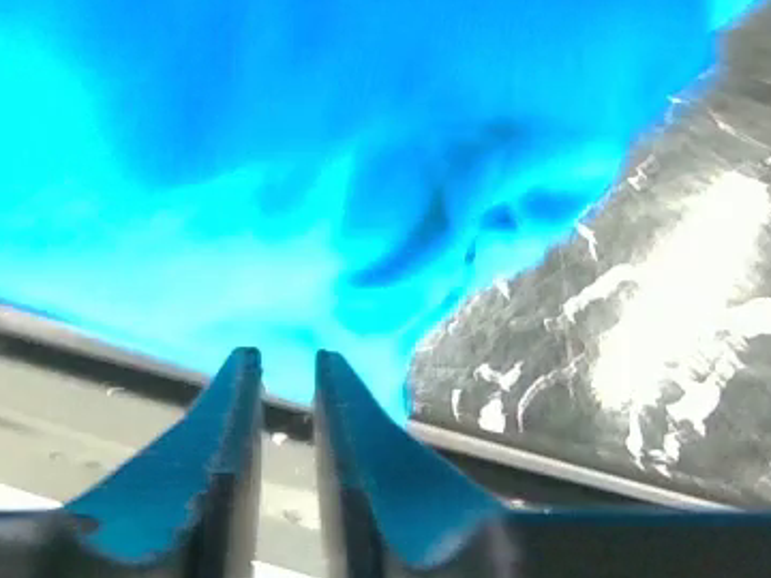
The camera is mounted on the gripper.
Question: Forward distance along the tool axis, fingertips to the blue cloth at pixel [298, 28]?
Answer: Along the tool axis, the blue cloth at pixel [298, 28] sits beyond the tool tip by 0.6 cm.

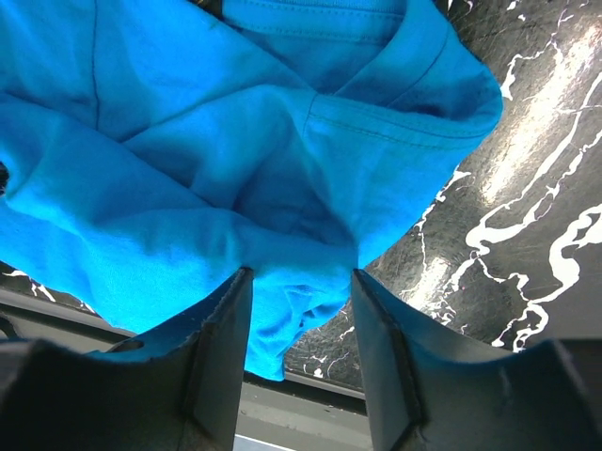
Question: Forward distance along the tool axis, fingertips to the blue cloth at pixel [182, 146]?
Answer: Along the tool axis, the blue cloth at pixel [182, 146] sits beyond the tool tip by 4.9 cm.

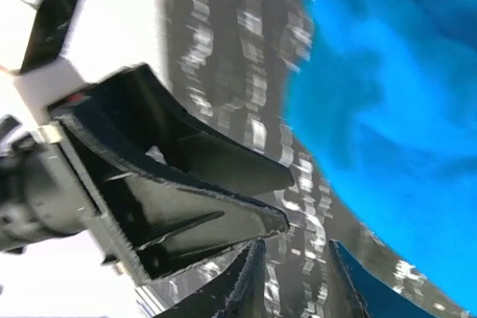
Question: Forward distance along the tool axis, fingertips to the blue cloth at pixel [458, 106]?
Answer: Along the tool axis, the blue cloth at pixel [458, 106] sits beyond the tool tip by 5.4 cm.

